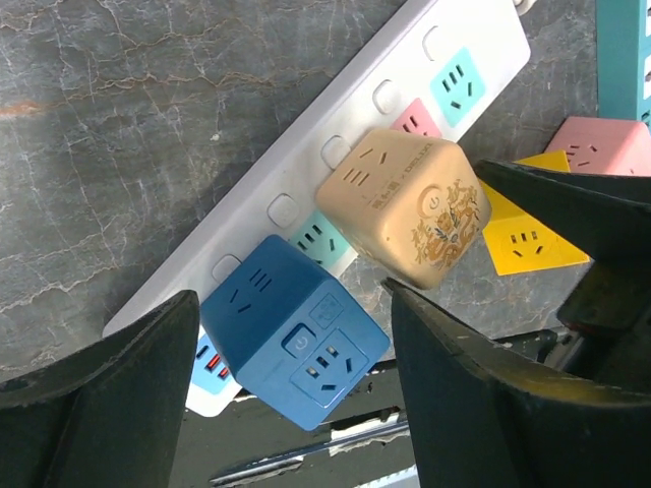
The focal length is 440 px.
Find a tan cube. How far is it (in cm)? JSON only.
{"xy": [400, 203], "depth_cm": 18.8}
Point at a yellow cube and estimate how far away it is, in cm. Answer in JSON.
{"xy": [527, 239], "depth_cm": 29.1}
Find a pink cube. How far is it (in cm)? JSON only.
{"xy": [602, 147], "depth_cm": 32.2}
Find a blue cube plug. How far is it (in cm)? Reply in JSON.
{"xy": [293, 331], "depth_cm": 18.1}
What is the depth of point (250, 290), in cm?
20.4
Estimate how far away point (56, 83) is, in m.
0.191
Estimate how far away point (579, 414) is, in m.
0.050
